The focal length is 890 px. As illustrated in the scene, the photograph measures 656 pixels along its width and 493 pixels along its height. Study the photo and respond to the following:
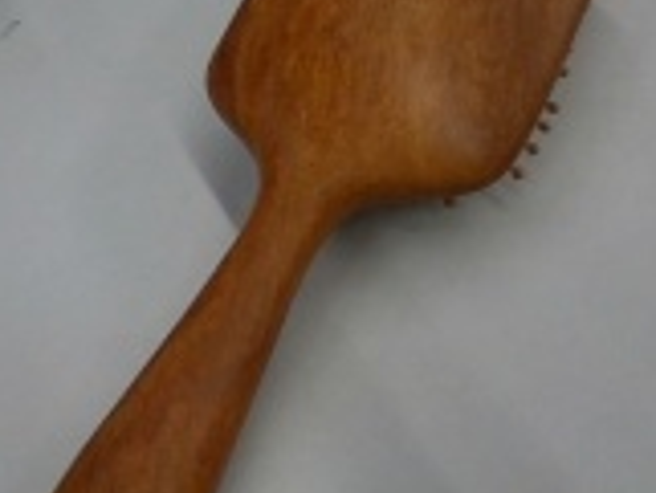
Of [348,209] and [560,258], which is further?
[560,258]

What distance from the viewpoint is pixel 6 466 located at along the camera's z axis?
0.650ft

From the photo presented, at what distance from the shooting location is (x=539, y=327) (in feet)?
0.68

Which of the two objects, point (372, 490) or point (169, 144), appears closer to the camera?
point (372, 490)

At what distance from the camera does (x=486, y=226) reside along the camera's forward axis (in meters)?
0.23

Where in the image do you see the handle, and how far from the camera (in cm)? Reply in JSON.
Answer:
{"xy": [160, 454], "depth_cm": 17.5}

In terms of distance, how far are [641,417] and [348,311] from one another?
0.228ft

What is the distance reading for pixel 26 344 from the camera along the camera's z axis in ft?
0.70

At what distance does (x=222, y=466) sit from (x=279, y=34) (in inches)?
3.95

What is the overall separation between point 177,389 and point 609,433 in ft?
0.30

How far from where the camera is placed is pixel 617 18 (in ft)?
0.87

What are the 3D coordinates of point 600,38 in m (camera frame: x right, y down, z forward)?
(0.081, -0.062, 0.261)

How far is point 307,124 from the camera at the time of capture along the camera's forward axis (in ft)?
0.65

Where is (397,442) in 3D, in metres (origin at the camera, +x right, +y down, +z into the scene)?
(0.015, 0.042, 0.195)

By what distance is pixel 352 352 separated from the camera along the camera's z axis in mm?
208

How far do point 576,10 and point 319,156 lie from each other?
0.241 feet

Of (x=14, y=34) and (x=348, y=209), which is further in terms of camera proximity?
(x=14, y=34)

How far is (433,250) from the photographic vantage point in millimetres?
222
